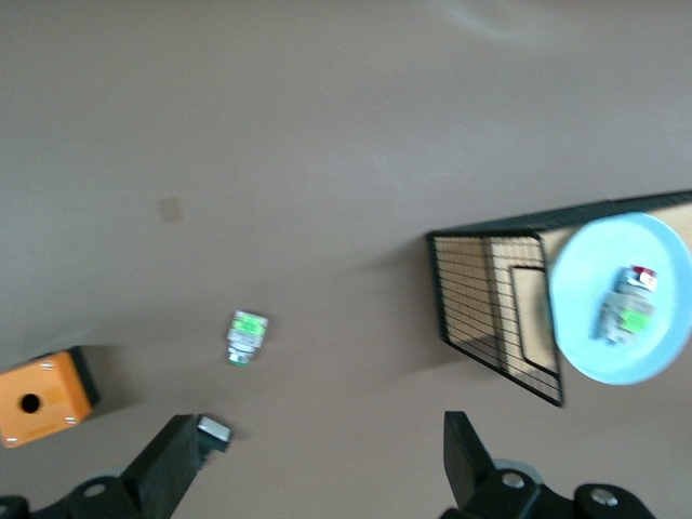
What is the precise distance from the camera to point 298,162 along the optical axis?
54.0 centimetres

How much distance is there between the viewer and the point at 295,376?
557 millimetres

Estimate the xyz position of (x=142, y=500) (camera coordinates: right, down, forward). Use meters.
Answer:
(-0.055, 0.063, 0.110)

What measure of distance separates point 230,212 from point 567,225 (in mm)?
380

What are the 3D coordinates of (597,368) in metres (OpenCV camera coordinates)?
(0.267, 0.112, 0.448)

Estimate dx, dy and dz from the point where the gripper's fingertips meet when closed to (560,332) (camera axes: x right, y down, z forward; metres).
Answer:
(0.233, 0.010, 0.275)

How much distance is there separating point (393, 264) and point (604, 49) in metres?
0.455

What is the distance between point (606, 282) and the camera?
45.3 cm

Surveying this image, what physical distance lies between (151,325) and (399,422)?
0.355 m

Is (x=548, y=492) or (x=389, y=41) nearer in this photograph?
(x=548, y=492)

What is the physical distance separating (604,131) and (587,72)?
90 mm

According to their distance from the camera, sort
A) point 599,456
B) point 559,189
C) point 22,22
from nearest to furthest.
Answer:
1. point 22,22
2. point 559,189
3. point 599,456

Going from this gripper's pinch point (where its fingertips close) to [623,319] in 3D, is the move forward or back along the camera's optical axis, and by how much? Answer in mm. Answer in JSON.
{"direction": "forward", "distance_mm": 264}

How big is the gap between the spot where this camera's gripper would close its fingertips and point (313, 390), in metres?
0.414

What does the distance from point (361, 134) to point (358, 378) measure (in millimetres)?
329

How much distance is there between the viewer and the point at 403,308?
581 millimetres

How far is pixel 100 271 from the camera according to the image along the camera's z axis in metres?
0.500

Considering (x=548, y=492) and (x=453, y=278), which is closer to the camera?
(x=548, y=492)

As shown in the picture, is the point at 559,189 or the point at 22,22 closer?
the point at 22,22

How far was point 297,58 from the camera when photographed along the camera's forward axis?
0.531 metres

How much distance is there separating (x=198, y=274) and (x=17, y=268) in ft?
0.660

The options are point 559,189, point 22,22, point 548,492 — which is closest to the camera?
point 548,492

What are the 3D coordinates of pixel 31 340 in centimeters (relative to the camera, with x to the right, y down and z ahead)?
(-37.6, 9.0, 49.1)

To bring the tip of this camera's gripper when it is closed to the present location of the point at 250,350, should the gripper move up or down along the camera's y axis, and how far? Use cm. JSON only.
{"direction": "down", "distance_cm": 4.5}

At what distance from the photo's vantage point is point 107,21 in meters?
0.485

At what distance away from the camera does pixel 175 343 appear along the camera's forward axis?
524mm

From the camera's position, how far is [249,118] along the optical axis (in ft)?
1.718
